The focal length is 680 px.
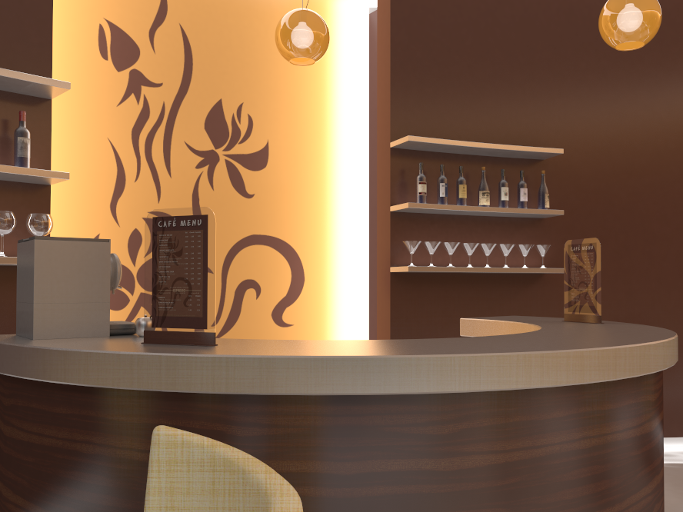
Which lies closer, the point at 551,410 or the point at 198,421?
the point at 198,421

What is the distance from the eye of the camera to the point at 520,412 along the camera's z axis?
1.88 m

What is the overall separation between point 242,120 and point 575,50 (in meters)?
2.62

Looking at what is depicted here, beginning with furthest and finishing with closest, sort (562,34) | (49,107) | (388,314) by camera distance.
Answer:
(562,34)
(388,314)
(49,107)

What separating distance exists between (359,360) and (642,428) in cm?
111

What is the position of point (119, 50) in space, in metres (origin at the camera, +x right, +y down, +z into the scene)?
(-1.46, -1.36, 4.54)

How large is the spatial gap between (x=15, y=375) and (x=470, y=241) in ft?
11.6

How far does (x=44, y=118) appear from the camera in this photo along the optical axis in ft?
11.6

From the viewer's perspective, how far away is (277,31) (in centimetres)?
368

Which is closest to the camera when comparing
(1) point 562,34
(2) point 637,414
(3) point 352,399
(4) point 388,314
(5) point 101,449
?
(3) point 352,399

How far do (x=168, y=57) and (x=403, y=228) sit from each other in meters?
2.00

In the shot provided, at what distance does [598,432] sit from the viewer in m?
2.03

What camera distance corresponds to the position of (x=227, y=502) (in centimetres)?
112

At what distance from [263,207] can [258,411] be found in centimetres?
338

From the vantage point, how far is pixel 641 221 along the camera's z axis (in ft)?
17.5

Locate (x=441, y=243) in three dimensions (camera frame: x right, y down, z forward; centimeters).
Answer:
(70, -9, 476)

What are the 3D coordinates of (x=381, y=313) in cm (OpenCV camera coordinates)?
(29, 41, 481)

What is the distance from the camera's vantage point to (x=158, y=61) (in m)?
4.67

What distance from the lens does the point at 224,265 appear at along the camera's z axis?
487cm

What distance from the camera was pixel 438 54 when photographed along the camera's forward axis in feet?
16.2

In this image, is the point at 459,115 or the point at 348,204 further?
the point at 348,204

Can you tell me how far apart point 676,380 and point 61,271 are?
4.76 m

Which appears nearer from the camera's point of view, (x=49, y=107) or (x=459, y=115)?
(x=49, y=107)
